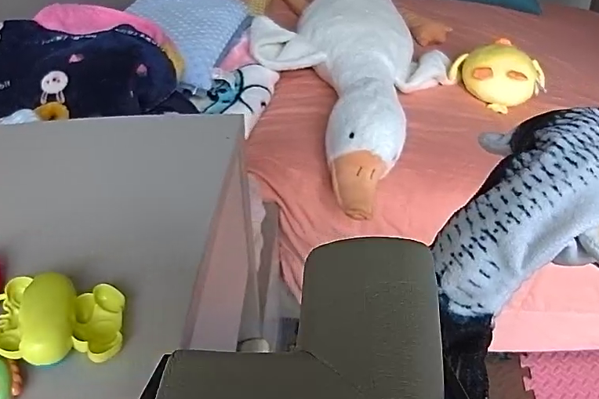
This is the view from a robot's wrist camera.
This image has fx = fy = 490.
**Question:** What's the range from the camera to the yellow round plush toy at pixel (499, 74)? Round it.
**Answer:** 97 centimeters.

